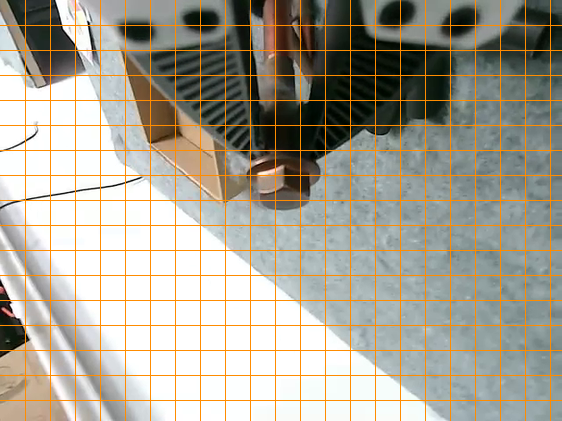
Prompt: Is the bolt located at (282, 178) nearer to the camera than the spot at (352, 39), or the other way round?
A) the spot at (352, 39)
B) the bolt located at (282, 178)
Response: A)

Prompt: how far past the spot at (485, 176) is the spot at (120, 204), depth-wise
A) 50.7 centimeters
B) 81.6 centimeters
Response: A)

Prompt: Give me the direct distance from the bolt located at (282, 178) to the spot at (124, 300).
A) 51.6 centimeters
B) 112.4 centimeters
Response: A)

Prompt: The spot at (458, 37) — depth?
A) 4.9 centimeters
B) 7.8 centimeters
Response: B)

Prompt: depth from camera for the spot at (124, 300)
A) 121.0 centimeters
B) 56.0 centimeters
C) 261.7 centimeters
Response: B)

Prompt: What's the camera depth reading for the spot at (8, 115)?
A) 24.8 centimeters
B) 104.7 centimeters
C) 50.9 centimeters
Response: B)

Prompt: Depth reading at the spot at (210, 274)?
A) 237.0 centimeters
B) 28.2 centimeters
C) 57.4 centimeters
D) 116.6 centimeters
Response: C)

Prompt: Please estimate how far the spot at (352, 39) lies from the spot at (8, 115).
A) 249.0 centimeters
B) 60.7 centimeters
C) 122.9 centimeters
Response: C)

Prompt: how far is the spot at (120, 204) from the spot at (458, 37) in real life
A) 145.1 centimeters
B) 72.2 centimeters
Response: B)

